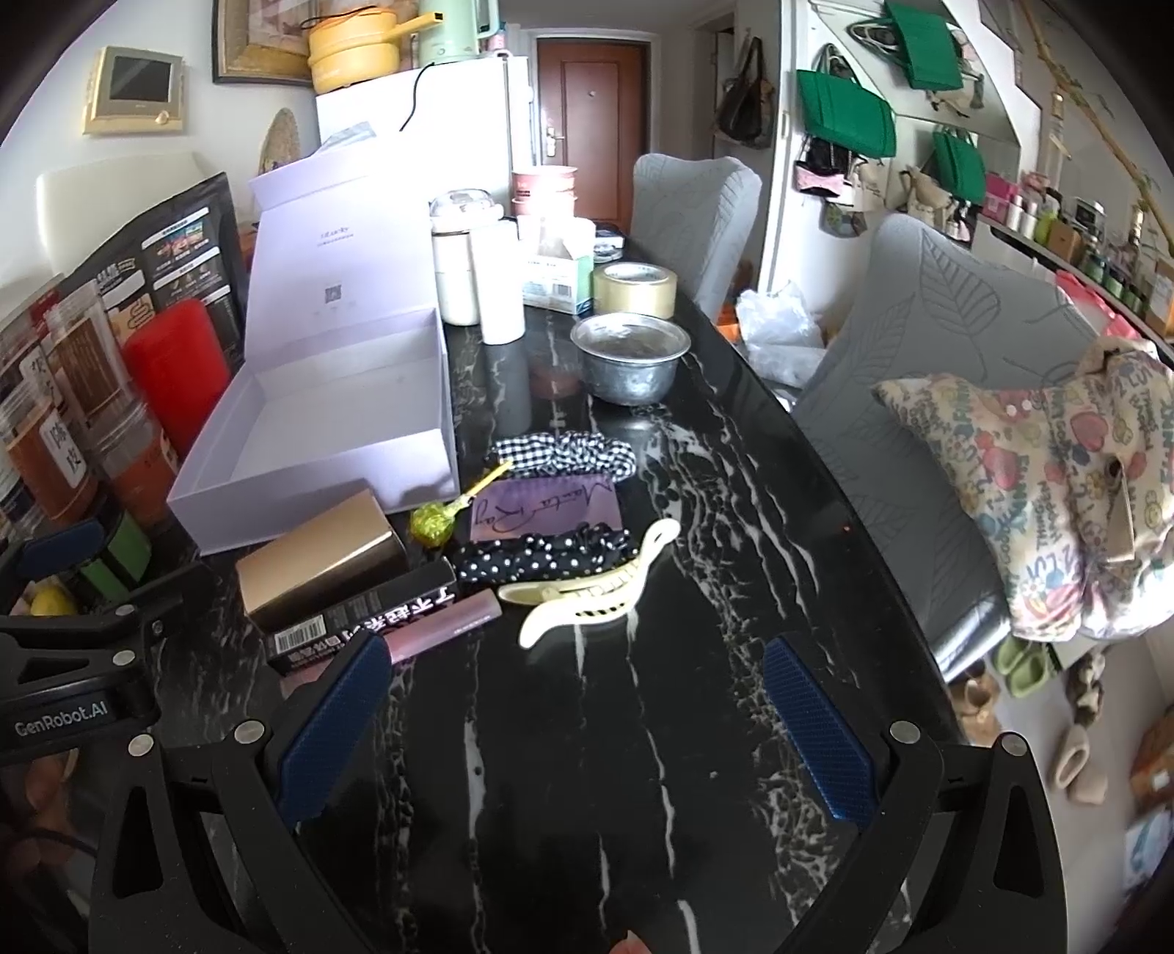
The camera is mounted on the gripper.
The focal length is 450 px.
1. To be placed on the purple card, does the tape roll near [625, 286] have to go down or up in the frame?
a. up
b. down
b
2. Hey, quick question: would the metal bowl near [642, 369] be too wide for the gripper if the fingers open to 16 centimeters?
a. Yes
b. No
b
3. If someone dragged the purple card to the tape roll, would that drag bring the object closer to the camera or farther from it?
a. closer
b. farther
b
